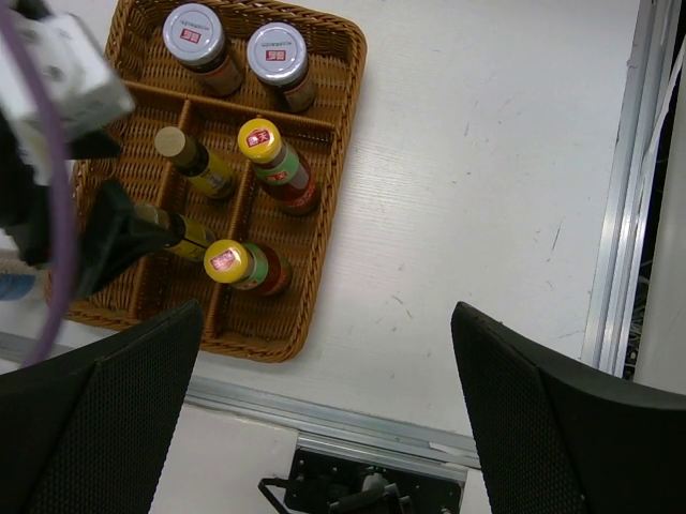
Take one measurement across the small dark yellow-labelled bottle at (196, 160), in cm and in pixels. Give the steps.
Real size ≈ 3.3 cm
Opposite edges: (184, 175), (206, 149)
Apparent size = √((206 − 184)² + (175 − 149)²) = 34 px
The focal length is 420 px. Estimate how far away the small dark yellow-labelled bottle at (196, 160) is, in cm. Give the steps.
Depth = focal length × real size / apparent size = 420 × 3.3 / 34 = 40.8 cm
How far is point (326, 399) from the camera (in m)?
0.502
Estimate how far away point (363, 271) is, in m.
0.512
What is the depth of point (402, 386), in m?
0.501
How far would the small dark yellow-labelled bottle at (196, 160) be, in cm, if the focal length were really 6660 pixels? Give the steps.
Depth = focal length × real size / apparent size = 6660 × 3.3 / 34 = 646.4 cm
